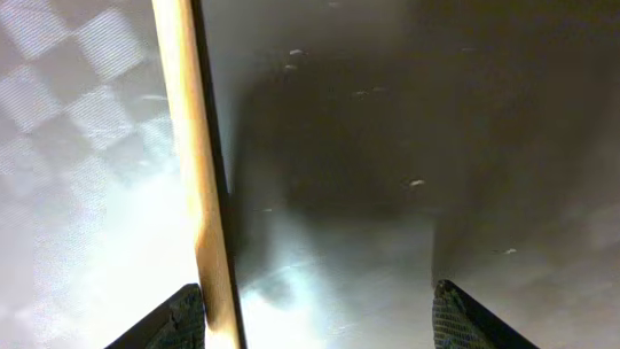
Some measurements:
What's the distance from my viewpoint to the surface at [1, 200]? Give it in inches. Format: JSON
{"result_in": 3.9}
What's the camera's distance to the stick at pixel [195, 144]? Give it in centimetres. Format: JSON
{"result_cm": 9.0}
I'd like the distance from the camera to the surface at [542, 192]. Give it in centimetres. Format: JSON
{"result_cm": 9.5}
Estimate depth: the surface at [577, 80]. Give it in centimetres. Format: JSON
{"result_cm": 8.7}
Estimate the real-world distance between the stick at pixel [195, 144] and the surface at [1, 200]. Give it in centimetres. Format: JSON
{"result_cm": 5.5}
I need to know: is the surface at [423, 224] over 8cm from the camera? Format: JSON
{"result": true}
